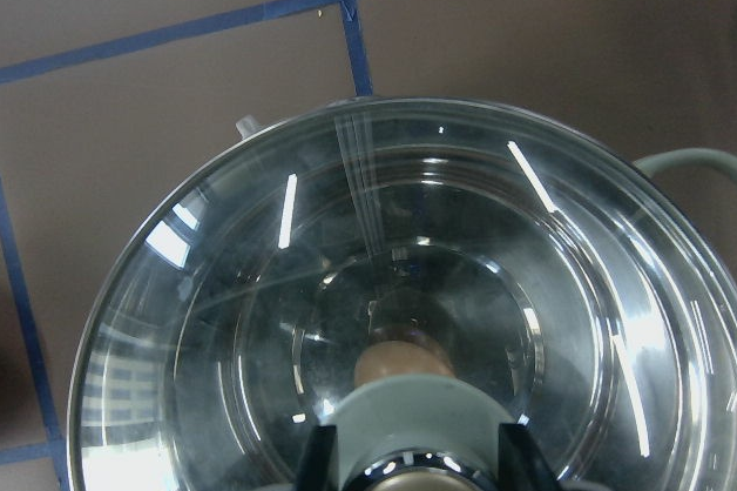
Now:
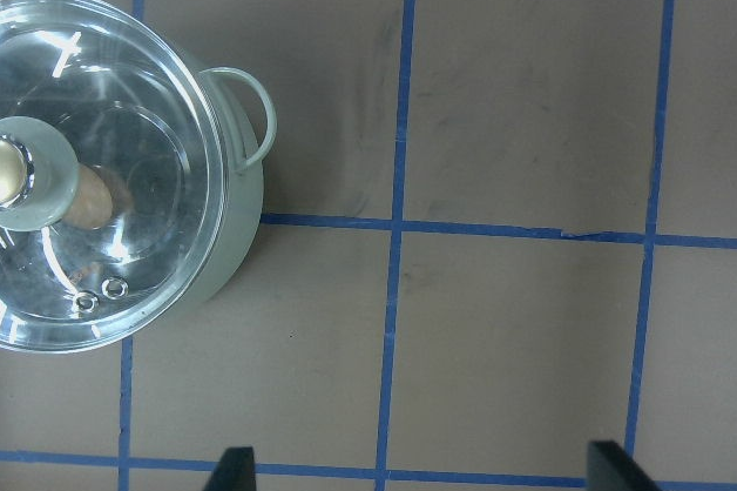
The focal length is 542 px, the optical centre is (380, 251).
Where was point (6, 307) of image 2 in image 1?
out of view
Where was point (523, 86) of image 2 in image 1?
out of view
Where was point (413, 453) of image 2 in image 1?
out of view
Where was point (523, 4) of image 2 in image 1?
out of view
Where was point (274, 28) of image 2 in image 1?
[571, 60]
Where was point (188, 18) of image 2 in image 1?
[440, 80]
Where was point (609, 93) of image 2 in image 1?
out of view
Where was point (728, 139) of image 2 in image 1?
out of view
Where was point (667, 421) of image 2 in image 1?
out of view
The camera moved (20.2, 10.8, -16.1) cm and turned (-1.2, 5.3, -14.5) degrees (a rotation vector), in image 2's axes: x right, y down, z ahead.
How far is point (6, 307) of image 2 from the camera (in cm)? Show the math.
Same point in image 1: out of view, so can't triangulate
Depth by eye ≈ 38.7 cm
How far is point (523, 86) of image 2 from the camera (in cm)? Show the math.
Same point in image 1: out of view, so can't triangulate
Depth by eye ≈ 49.2 cm
